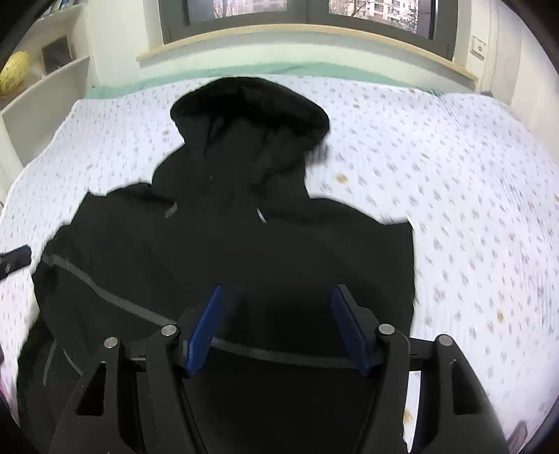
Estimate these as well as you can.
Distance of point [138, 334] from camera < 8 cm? no
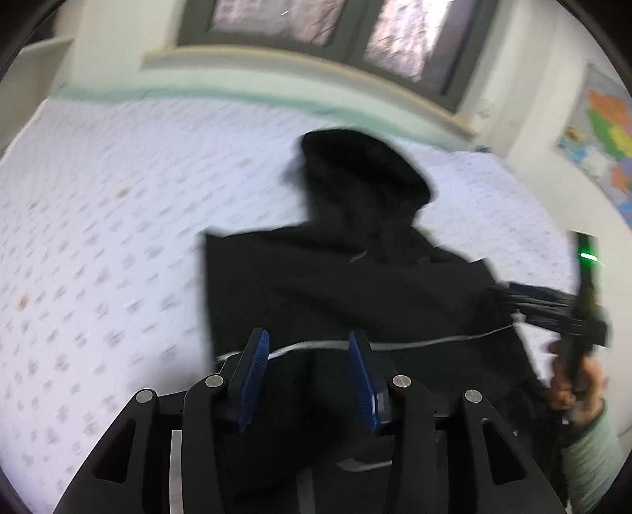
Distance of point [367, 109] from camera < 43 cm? no
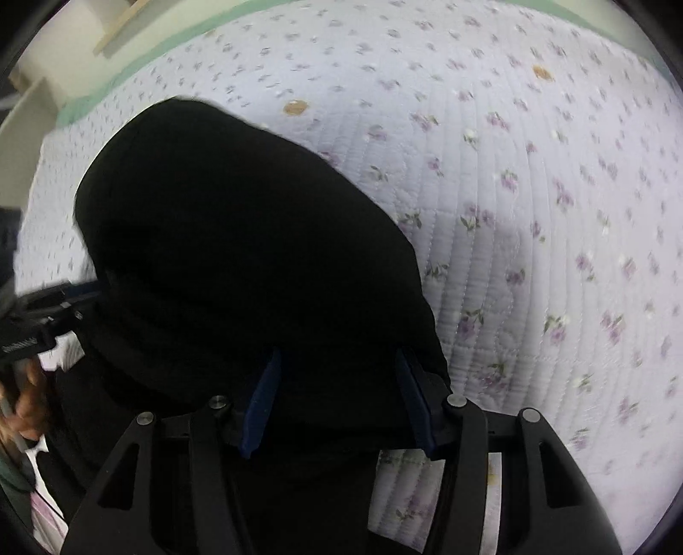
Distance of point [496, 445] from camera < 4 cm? no
